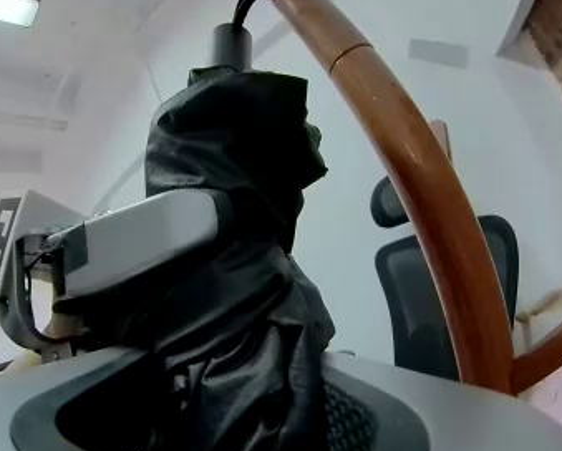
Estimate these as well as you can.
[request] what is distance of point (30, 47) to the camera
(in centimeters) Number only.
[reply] 113.3
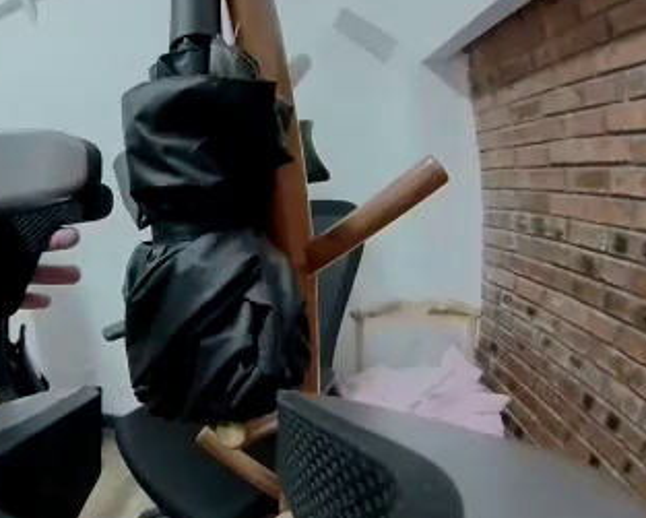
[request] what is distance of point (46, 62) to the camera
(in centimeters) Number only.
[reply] 74.7
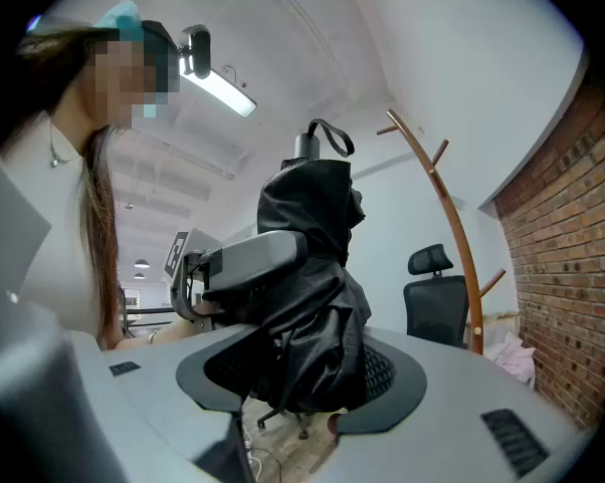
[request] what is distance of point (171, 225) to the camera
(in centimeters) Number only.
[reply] 328.2
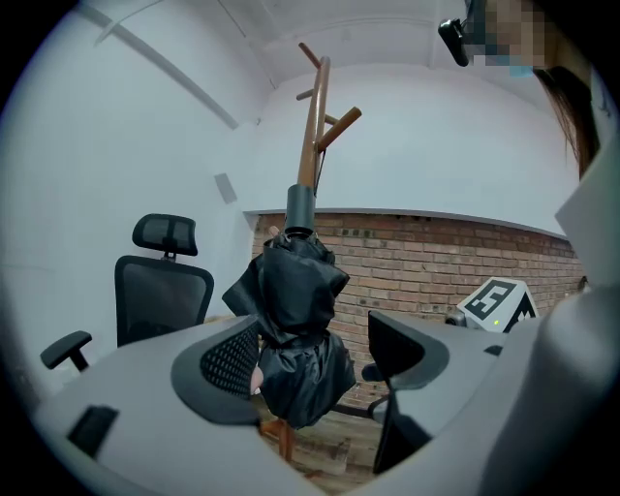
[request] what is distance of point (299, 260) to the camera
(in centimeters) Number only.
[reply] 12.3
